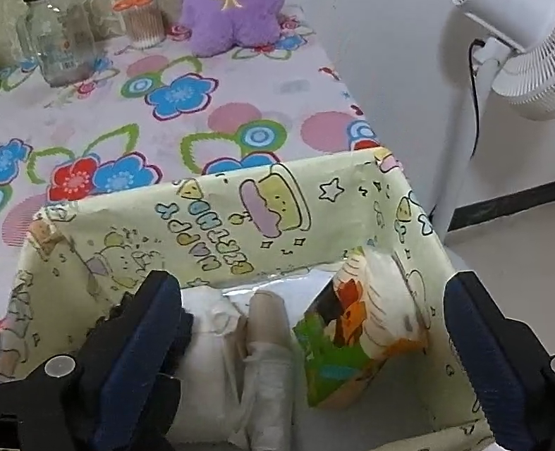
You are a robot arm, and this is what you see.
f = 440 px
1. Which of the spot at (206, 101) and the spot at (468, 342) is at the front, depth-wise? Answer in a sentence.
Of the spot at (468, 342) and the spot at (206, 101), the one nearer the lens is the spot at (468, 342).
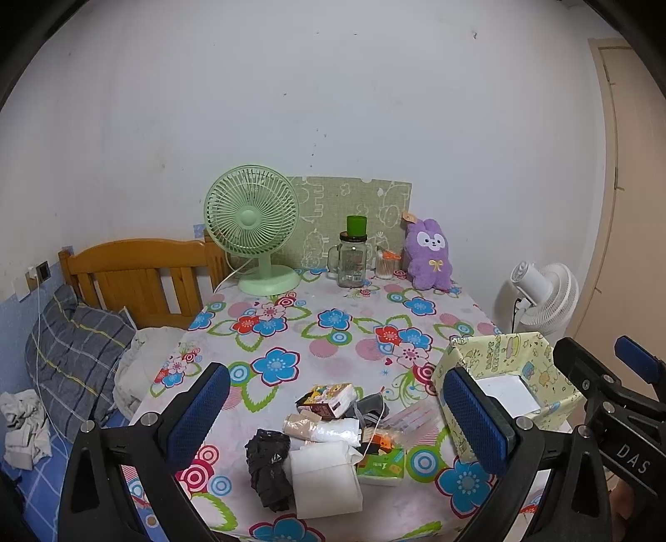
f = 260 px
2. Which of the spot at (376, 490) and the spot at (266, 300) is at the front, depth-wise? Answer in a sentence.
Of the spot at (266, 300) and the spot at (376, 490), the one nearer the lens is the spot at (376, 490).
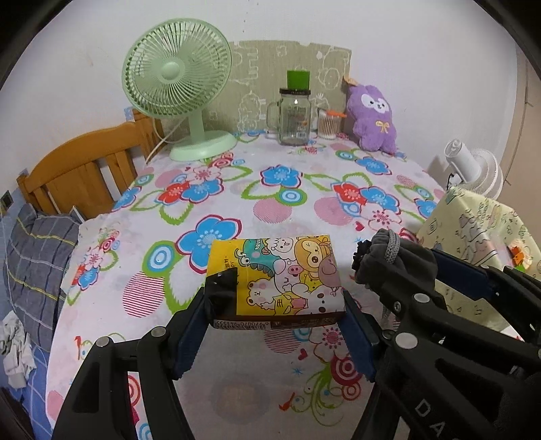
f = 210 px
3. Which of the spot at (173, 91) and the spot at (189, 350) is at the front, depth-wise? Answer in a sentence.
Of the spot at (189, 350) and the spot at (173, 91), the one nearer the lens is the spot at (189, 350).
